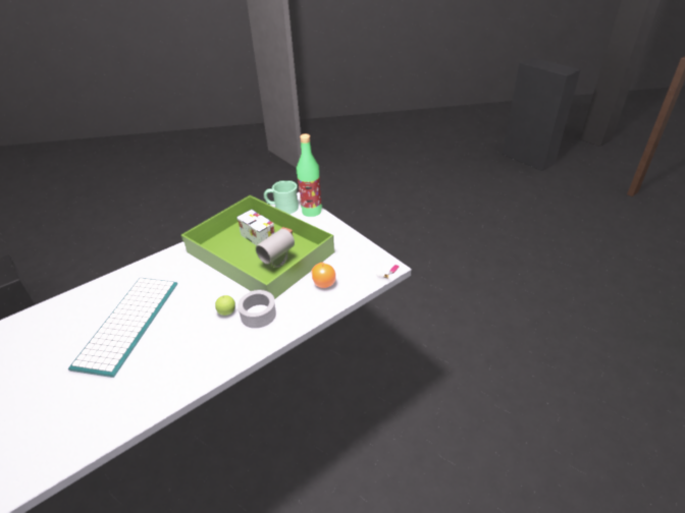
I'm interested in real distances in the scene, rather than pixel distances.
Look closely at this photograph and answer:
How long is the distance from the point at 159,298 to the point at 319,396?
0.761 m

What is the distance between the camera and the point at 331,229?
1703 mm

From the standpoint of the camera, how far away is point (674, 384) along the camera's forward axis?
1.861 meters

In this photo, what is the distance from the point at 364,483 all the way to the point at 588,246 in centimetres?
174.8

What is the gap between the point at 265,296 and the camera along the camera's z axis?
1387 mm

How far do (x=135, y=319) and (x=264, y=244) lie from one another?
0.422 meters

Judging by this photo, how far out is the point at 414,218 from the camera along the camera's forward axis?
2.795 metres

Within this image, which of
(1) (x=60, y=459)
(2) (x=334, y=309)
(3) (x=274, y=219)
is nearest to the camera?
(1) (x=60, y=459)

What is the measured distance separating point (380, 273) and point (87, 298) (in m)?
0.894

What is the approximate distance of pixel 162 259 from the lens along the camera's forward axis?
5.268ft

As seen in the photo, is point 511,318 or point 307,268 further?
point 511,318

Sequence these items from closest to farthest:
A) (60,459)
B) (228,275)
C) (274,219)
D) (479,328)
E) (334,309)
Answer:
(60,459)
(334,309)
(228,275)
(274,219)
(479,328)

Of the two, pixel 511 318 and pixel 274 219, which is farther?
pixel 511 318

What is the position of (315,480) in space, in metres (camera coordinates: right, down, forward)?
(-0.091, 0.757, 1.622)

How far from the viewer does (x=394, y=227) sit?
8.960 feet

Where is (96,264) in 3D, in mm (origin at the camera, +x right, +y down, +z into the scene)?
(-1302, 40, 2565)

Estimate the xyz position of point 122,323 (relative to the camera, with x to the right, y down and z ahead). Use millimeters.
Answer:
(-617, 187, 1360)

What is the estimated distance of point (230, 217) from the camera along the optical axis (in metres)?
1.716

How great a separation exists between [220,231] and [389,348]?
34.15 inches

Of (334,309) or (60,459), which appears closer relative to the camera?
(60,459)

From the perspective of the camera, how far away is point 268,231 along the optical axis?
1.605 m

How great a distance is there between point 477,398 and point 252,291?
3.299 feet

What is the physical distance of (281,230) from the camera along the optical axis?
1531 millimetres
